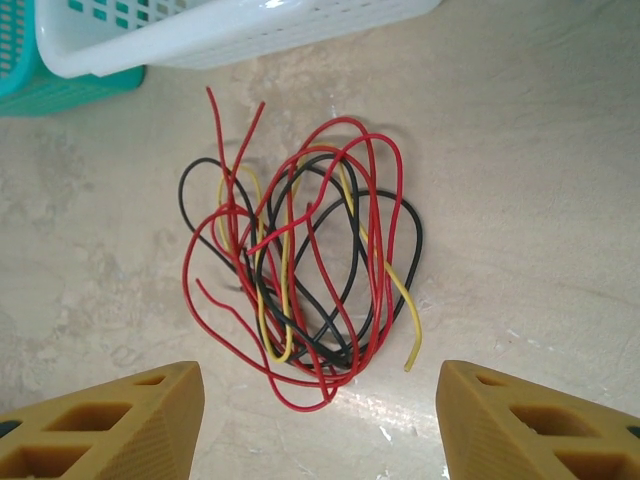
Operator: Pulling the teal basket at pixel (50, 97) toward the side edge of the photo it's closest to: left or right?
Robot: Left.
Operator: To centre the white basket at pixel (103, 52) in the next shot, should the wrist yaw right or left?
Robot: Left.
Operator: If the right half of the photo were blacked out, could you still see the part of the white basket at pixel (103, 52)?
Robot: Yes.
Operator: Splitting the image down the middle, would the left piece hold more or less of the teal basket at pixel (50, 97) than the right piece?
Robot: More.
